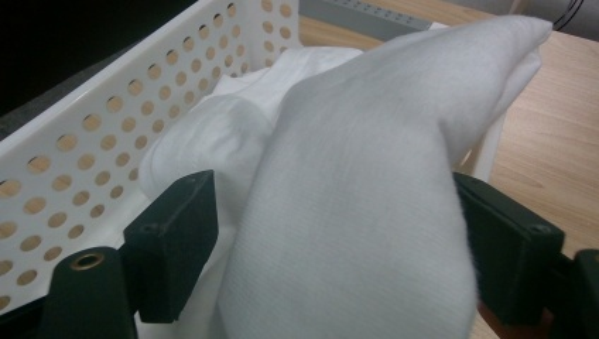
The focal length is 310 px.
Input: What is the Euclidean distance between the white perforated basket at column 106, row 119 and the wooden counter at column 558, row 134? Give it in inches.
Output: The distance is about 11.3 inches.
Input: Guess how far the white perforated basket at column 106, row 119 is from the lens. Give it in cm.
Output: 15.0 centimetres or so.
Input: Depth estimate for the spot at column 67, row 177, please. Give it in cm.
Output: 14.3 centimetres.
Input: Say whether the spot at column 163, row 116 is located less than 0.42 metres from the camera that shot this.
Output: Yes.
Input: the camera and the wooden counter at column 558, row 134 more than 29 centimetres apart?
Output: No.
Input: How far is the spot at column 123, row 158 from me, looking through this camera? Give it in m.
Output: 0.168 metres or so.
